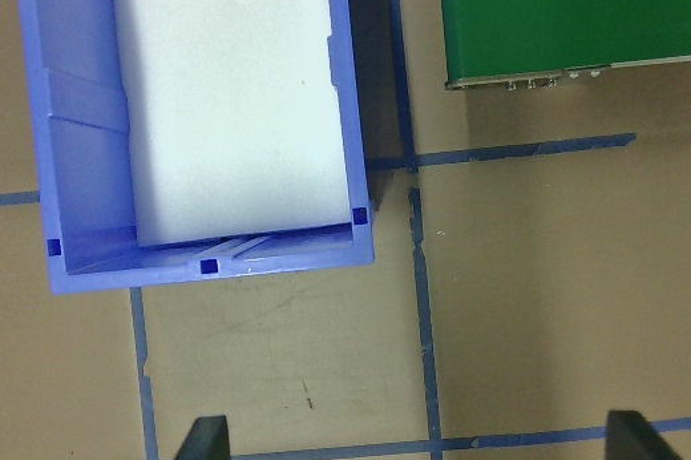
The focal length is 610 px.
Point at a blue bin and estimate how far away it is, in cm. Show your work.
Pixel: (79, 109)
Edges: (30, 92), (353, 61)
Apparent size = sqrt((353 - 30)^2 + (92 - 61)^2) = 324 px
Actual size: about 20.3 cm
Distance = focal length * actual size / apparent size = 610 * 20.3 / 324 = 38.2 cm
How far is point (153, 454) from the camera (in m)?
0.531
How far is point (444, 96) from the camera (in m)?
0.503
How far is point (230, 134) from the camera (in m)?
0.483
